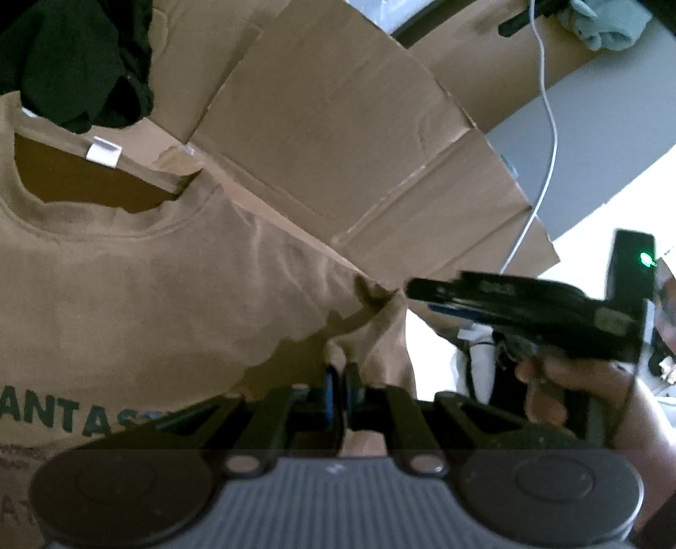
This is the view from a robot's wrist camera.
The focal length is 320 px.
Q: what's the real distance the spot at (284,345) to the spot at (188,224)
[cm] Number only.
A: 10.7
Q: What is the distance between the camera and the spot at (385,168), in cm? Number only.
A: 30.0
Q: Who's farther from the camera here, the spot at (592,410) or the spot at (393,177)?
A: spot at (393,177)
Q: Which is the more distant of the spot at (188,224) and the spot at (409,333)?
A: spot at (409,333)
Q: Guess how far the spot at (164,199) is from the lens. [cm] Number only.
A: 19.2
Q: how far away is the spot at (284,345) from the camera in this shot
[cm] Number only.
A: 20.3
